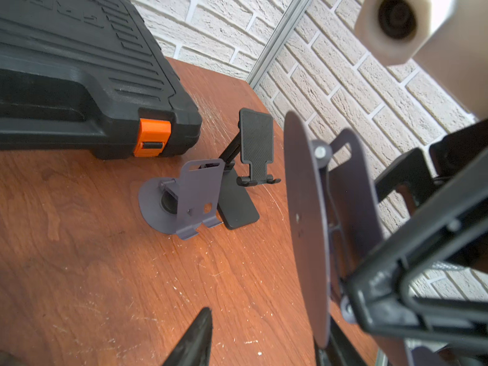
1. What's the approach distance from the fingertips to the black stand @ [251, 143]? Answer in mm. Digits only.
222
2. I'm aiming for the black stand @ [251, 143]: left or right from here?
left
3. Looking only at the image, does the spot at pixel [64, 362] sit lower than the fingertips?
yes
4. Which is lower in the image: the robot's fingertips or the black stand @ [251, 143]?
the robot's fingertips
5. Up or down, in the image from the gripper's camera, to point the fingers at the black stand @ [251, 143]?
up
